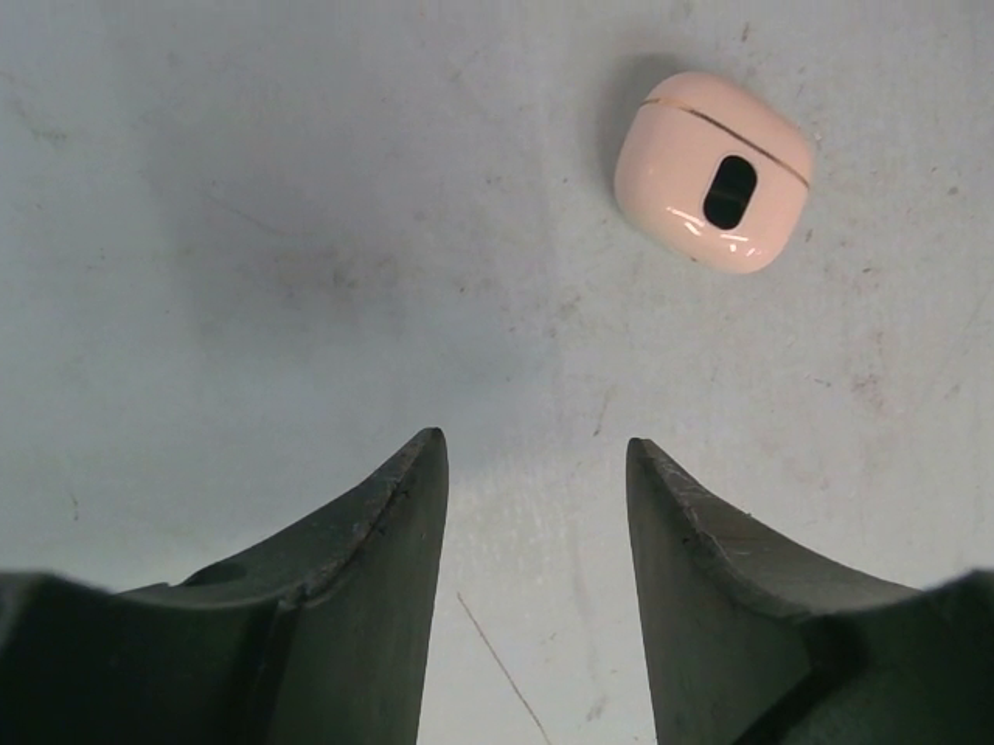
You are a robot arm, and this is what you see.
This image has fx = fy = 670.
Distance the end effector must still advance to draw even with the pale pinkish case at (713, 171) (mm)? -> Roughly 65 mm.
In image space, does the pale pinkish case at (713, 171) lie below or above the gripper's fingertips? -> Above.
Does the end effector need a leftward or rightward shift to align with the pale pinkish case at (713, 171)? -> Right.
